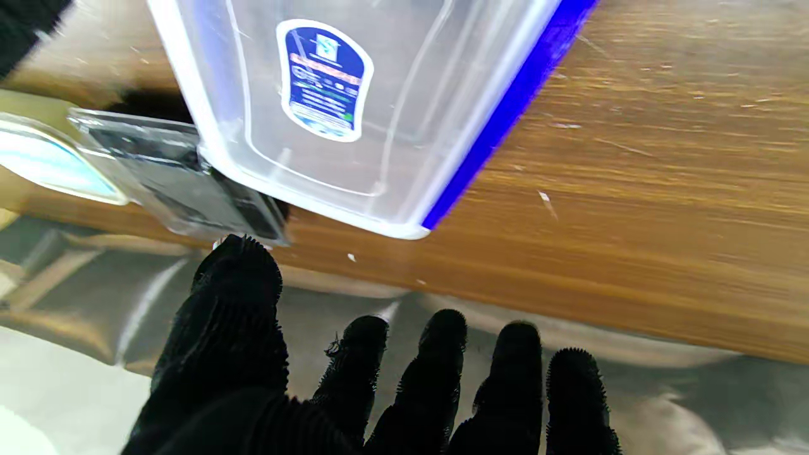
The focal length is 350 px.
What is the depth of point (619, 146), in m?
0.205
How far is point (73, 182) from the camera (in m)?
0.385
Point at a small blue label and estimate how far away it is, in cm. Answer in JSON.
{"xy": [327, 67], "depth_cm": 13.8}
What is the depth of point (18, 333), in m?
0.548
